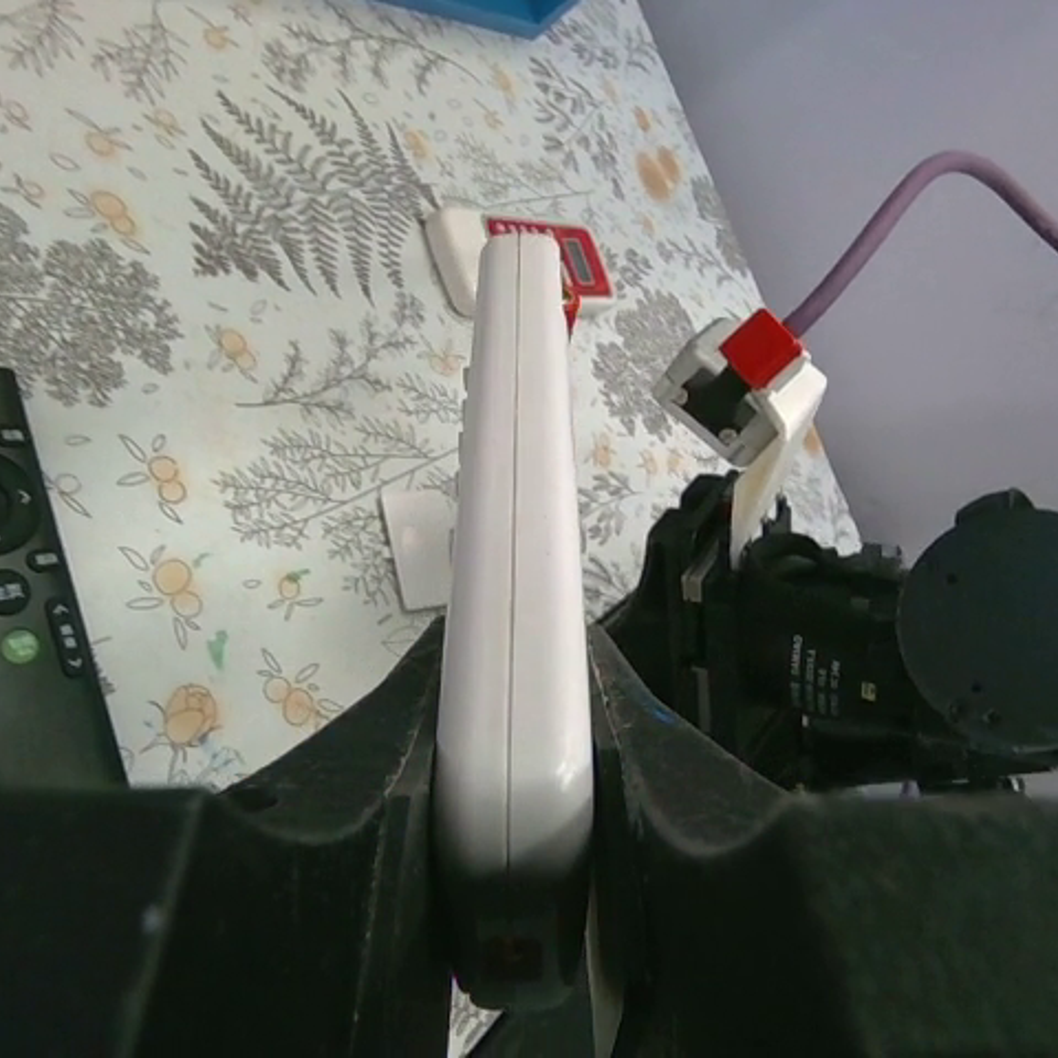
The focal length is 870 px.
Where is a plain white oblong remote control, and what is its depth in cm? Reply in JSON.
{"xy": [514, 792], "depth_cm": 8.4}
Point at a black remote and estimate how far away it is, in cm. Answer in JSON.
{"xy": [1, 629], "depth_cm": 22.2}
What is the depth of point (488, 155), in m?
0.478
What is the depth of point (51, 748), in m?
0.224
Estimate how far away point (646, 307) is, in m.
0.566
